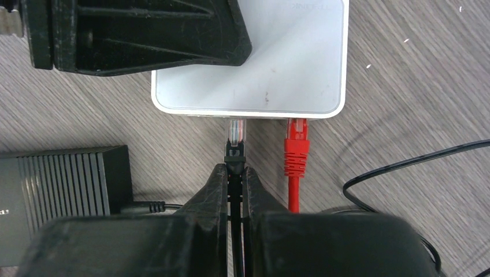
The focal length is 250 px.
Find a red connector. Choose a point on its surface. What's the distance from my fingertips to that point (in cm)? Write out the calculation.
Where the fingertips would meet: pixel (236, 172), depth ≈ 14.9 cm
Red connector: pixel (296, 142), depth ≈ 14.0 cm
Forward = object depth − fingertip depth = 14.0 − 14.9 = -0.9 cm
Right of the fingertips ≈ 3.4 cm
Down from the fingertips ≈ -1.7 cm
Total distance = √(forward² + right² + down²) = √((-0.9)² + 3.4² + (-1.7)²) = 3.9 cm
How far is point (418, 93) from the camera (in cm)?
15.6
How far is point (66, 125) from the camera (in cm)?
16.1
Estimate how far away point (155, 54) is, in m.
0.097
